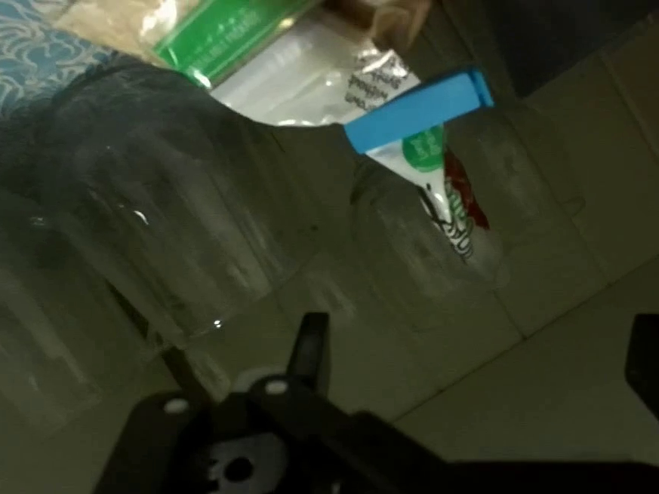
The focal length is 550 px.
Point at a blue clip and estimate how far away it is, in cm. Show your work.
Position in the image: (445, 99)
Endpoints: (347, 136), (486, 84)
Span in pixels = √((486 − 347)² + (136 − 84)²) = 148 px
Physical span ≈ 5.3 cm
Distance = focal length × physical span ÷ span in pixels = 550 × 5.3 ÷ 148 = 19.7 cm
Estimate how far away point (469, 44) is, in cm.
40.5
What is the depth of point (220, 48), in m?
0.17
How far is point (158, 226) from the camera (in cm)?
23.9
